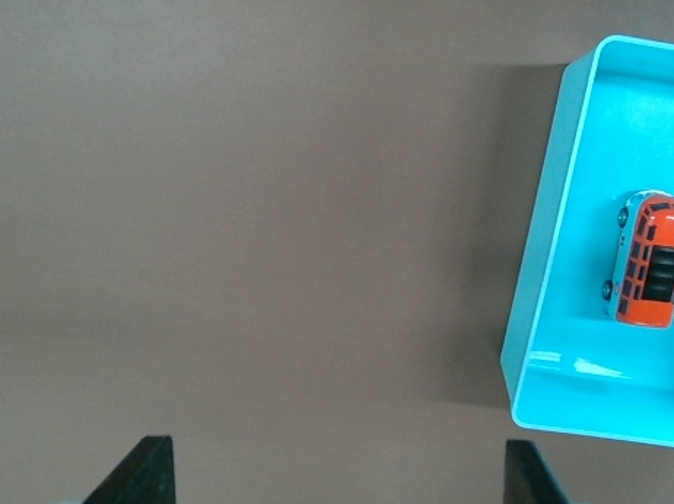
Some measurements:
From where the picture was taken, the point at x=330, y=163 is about five hundred twenty-seven millimetres away.
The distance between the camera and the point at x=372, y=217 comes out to five hundred thirty-six millimetres.
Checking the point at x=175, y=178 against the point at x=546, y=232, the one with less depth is the point at x=546, y=232.
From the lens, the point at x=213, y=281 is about five hundred sixty-two millimetres away.
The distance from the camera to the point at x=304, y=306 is five hundred sixty-one millimetres.
